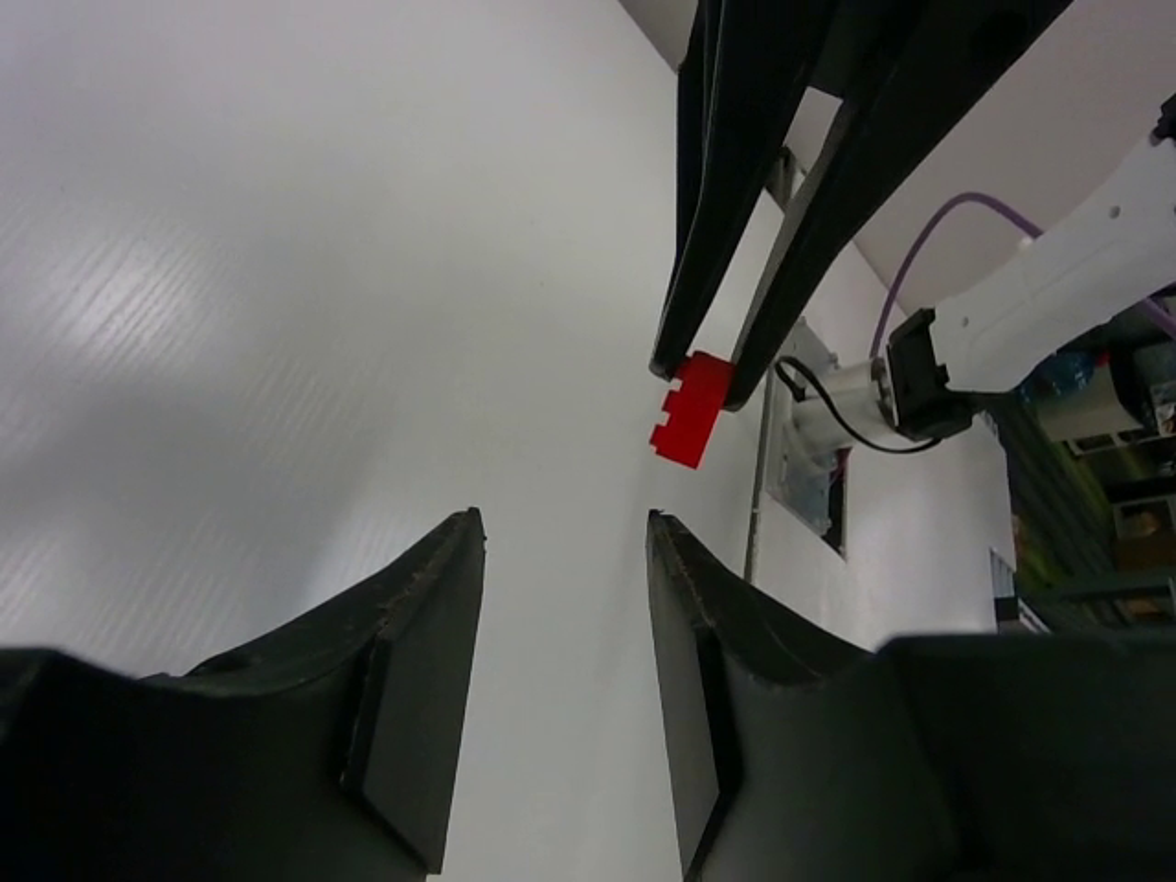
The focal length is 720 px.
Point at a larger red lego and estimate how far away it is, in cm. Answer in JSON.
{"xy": [691, 405], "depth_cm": 15.2}
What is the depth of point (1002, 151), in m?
0.706
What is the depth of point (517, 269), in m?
0.428
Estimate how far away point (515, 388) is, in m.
0.402
